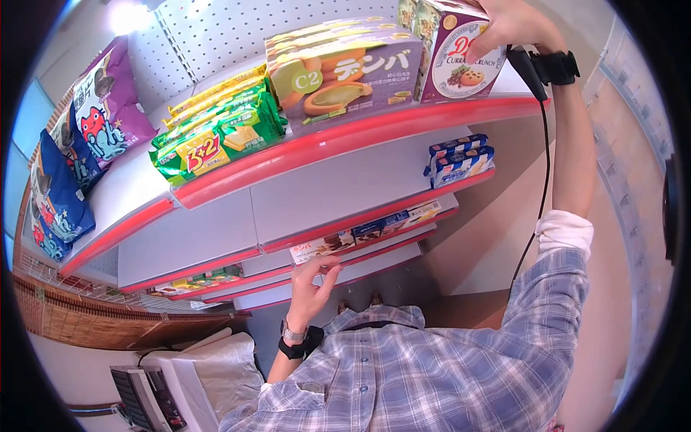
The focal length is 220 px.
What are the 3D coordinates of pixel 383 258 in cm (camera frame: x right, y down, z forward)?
(26.9, 31.4, 139.8)

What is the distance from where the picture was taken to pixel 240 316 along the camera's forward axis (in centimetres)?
142.4

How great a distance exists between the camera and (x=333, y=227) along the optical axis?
1.744 ft

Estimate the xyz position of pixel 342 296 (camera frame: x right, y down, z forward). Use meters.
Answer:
(0.000, 0.613, 1.495)

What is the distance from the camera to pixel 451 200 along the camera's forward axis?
79.1cm

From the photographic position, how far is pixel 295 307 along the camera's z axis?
361 mm

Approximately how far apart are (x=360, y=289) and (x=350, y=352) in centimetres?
121.1

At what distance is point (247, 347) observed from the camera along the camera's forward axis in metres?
1.13

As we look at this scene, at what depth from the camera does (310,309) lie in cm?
35.1

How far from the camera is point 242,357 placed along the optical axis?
1.08m

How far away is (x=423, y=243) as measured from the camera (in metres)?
1.46

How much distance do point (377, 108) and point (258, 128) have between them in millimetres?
132

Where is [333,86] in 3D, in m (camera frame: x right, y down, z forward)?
(-0.008, -0.117, 0.186)

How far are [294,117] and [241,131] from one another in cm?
5.5

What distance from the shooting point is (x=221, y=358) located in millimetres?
847
